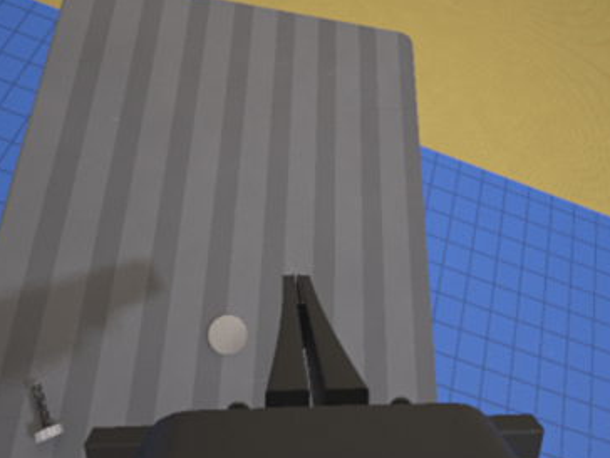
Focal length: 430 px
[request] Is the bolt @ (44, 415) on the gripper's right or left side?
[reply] My answer: left.
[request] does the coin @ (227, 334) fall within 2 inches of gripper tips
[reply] No.
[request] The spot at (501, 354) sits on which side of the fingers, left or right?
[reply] Right!
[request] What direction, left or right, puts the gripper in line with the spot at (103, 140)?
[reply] Pretty sure it's left.
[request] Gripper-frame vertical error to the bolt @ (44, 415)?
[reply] Shift 2.9 inches down to line up.
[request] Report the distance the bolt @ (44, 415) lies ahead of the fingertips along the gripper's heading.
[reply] 1.0 inches from the fingertips.
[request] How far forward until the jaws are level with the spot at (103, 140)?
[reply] The spot at (103, 140) is 4.9 inches ahead.
